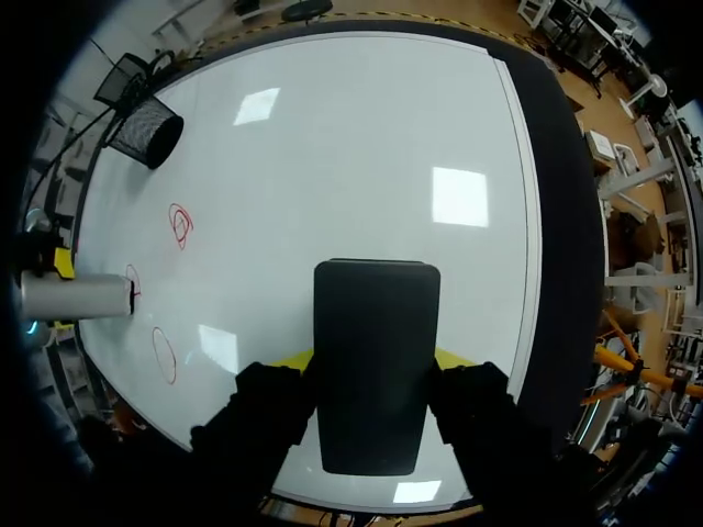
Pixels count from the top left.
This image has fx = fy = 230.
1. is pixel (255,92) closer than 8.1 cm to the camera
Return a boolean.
False
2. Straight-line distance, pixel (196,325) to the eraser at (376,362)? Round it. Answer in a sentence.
Going straight from pixel (196,325) to the eraser at (376,362) covers 19 cm.
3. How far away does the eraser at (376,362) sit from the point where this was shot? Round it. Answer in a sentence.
The eraser at (376,362) appears at a camera distance of 9 cm.
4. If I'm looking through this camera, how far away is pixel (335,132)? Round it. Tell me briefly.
From the lens, pixel (335,132) is about 17 cm away.
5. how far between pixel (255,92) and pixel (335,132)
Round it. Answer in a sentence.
Measured point to point, pixel (255,92) and pixel (335,132) are 13 cm apart.
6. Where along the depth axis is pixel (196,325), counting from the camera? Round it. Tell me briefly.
Along the camera's viewing axis, pixel (196,325) is 17 cm out.
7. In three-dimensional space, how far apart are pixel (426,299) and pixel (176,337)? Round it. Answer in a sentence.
Taking depth into account, pixel (426,299) and pixel (176,337) are 25 cm apart.
